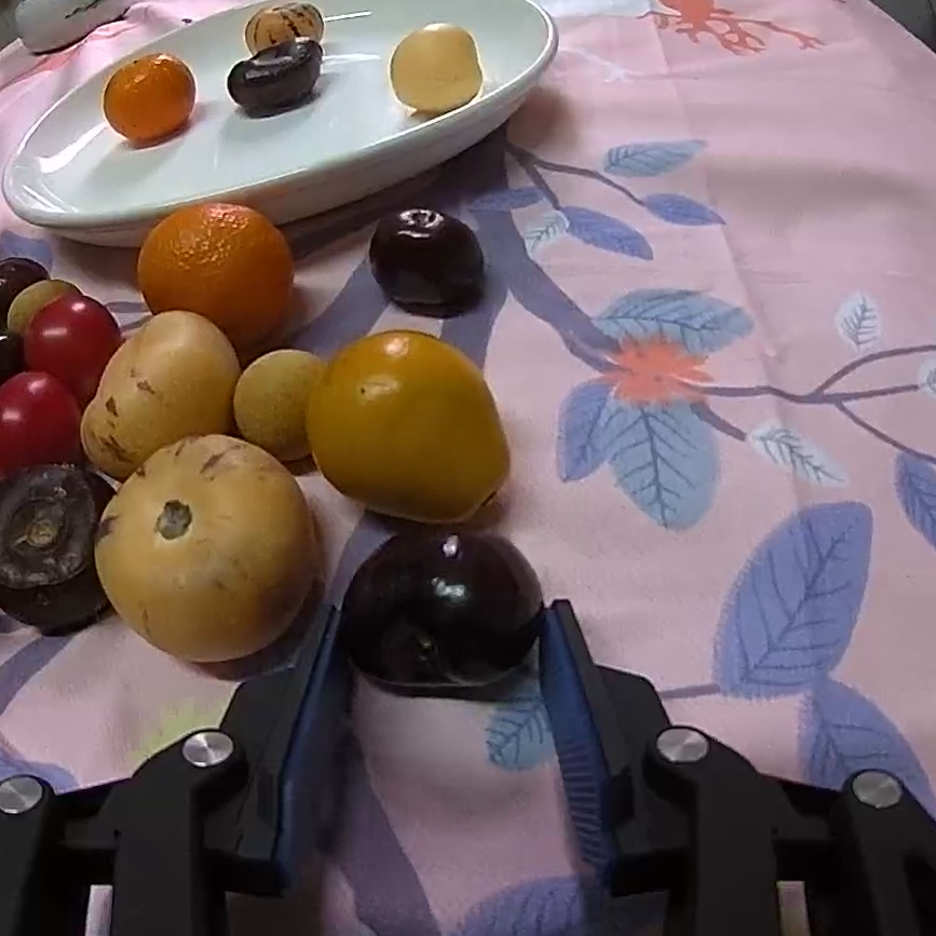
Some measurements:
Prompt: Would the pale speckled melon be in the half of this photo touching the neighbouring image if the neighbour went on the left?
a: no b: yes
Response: b

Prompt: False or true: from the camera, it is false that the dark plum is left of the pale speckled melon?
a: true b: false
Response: a

